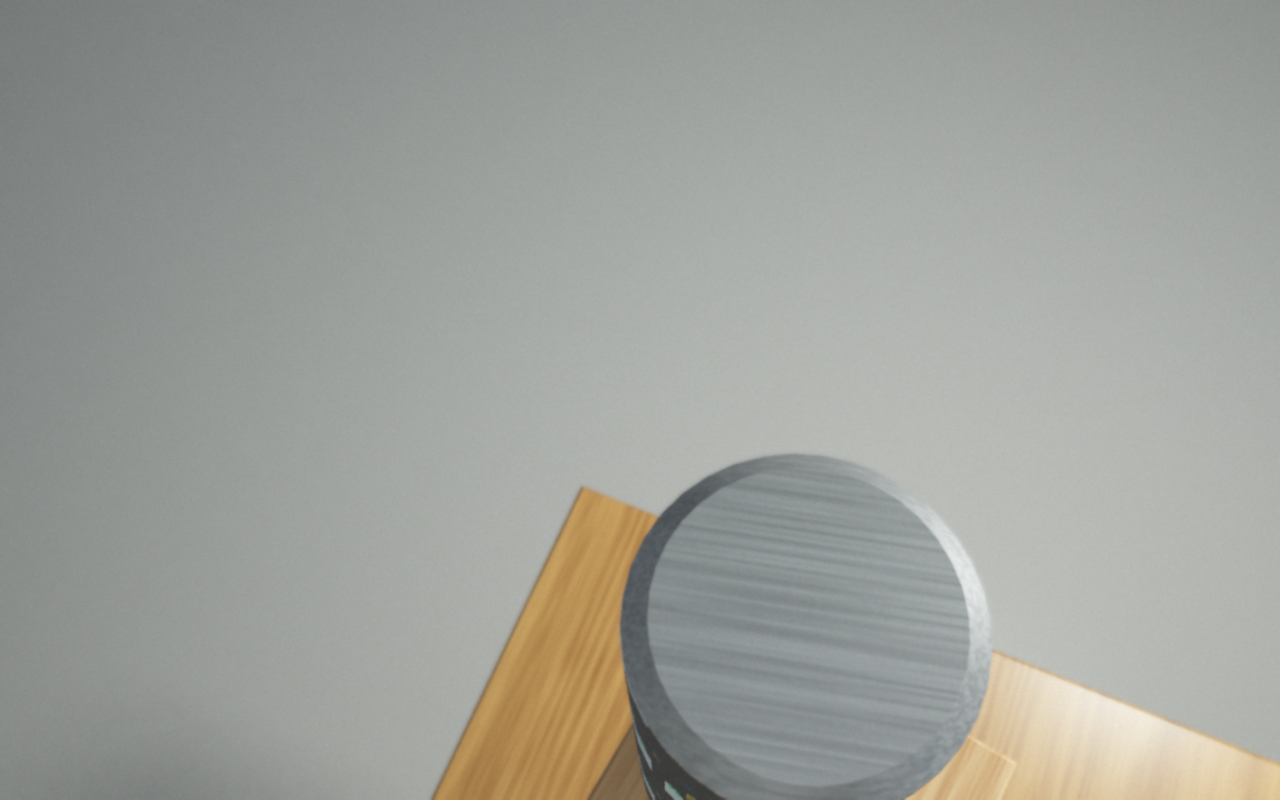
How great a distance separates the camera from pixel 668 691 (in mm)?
153

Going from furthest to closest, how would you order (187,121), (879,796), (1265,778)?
(187,121) → (1265,778) → (879,796)

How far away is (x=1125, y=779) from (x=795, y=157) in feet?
3.401

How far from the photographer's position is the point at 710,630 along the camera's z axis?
6.15 inches

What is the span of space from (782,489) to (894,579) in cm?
2.0

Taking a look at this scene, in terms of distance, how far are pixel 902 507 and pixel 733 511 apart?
0.025 meters

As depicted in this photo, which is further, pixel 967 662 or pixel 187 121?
pixel 187 121

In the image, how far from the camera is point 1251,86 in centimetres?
147.5

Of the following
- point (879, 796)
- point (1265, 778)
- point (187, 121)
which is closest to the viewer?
point (879, 796)

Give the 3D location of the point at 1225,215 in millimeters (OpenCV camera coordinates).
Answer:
(726, -229, 1389)

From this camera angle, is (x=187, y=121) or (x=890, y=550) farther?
(x=187, y=121)

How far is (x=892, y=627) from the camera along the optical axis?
0.512 feet

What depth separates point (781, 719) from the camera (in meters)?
0.151

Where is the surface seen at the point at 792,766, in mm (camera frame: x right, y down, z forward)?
(20, 49, 148)

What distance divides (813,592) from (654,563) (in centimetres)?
2.3

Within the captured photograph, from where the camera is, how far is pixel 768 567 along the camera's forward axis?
6.30 inches

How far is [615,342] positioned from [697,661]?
46.56 inches

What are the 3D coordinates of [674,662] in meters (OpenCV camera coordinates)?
(0.005, 0.036, 0.155)

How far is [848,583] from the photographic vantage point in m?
0.159

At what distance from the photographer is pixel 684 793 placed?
175 mm

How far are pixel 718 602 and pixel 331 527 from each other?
1.144 metres

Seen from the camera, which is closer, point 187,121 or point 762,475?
point 762,475

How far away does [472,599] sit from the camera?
1.201m
